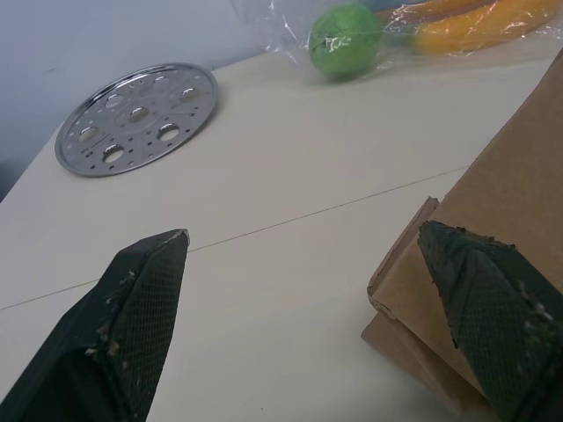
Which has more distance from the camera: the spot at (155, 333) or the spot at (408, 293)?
The spot at (408, 293).
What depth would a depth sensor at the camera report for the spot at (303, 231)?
0.261 meters.
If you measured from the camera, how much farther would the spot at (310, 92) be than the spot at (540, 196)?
0.286 meters.
